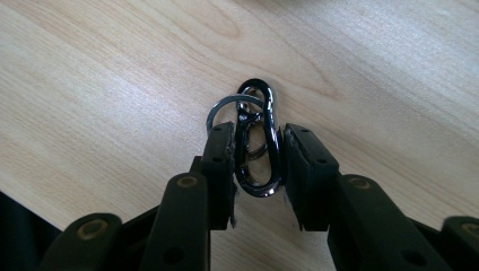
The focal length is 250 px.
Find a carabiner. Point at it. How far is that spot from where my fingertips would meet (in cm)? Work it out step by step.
Where the fingertips would meet: pixel (258, 149), depth ≈ 11.2 cm
Carabiner: pixel (261, 191), depth ≈ 9.0 cm
Forward = object depth − fingertip depth = 9.0 − 11.2 = -2.2 cm
Right of the fingertips ≈ -0.1 cm
Down from the fingertips ≈ 1.4 cm
Straight-line distance = √(forward² + right² + down²) = √((-2.2)² + (-0.1)² + 1.4²) = 2.6 cm
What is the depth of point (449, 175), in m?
0.10
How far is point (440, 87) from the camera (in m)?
0.10
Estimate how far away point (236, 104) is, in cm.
9.5
